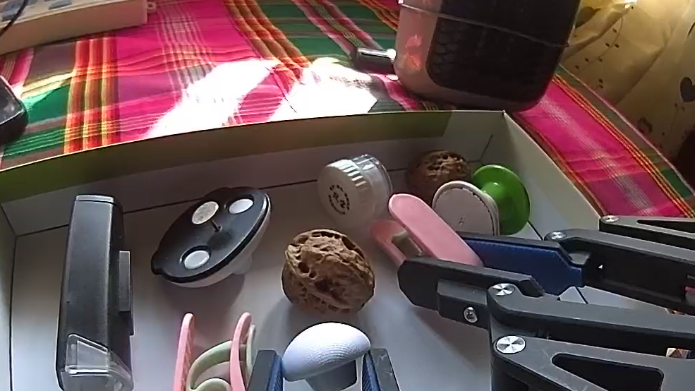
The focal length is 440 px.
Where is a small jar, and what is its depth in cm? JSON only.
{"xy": [352, 190], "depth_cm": 16.3}
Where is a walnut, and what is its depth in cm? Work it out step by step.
Position in the image: (327, 271)
Opposite edges: (282, 268), (374, 275)
Span in the image = sqrt((374 - 282)^2 + (275 - 268)^2) = 92 px
Real span: about 3.0 cm
Depth = focal length * real span / span in the image = 440 * 3.0 / 92 = 14.3 cm
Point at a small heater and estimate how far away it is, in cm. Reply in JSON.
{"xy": [490, 6], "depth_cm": 21.1}
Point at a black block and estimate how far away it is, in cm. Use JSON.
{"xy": [91, 296], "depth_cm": 11.3}
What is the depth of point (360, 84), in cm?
26.3
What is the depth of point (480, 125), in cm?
20.6
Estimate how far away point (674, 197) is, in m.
0.278
